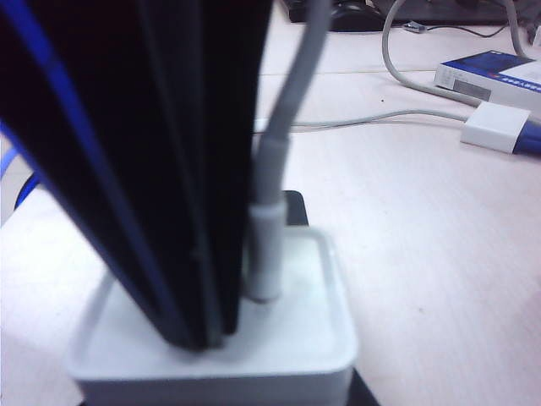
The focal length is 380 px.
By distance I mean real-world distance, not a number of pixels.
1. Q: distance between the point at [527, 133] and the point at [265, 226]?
Roughly 30.4 centimetres.
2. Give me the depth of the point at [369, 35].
Roughly 58.3 centimetres.
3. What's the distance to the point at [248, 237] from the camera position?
Roughly 6.4 centimetres.
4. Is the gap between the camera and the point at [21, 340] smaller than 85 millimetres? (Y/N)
N.
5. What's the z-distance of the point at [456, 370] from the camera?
Roughly 16.1 centimetres.
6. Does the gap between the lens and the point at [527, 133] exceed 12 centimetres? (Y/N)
Y.
